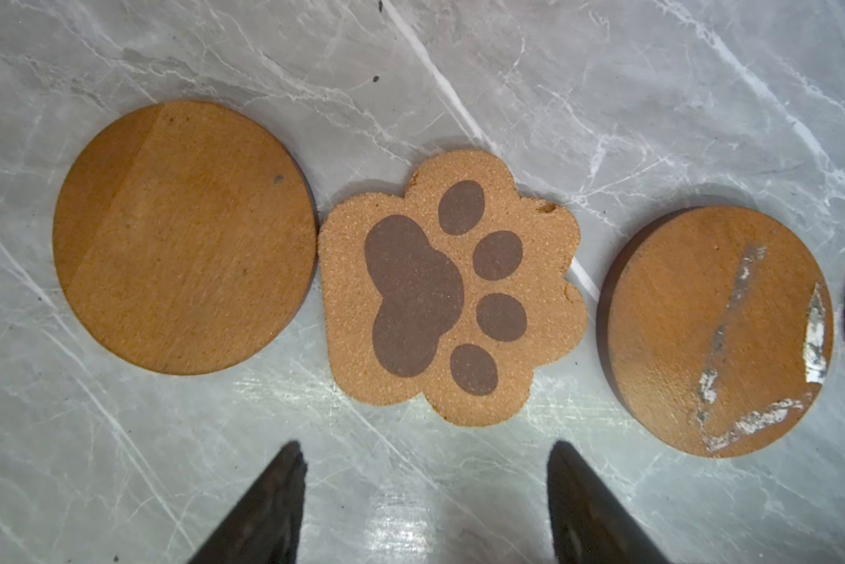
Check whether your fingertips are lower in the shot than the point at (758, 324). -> Yes.
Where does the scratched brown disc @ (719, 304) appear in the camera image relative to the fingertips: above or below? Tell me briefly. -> The scratched brown disc @ (719, 304) appears above the fingertips in the camera image.
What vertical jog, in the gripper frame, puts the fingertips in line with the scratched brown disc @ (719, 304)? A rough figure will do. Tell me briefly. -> Move the gripper 25 millimeters down.
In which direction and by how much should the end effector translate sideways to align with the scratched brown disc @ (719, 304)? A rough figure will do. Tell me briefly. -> Something like 136 millimeters to the right.
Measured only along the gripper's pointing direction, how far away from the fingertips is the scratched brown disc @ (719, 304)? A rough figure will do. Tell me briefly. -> Something like 93 millimeters.
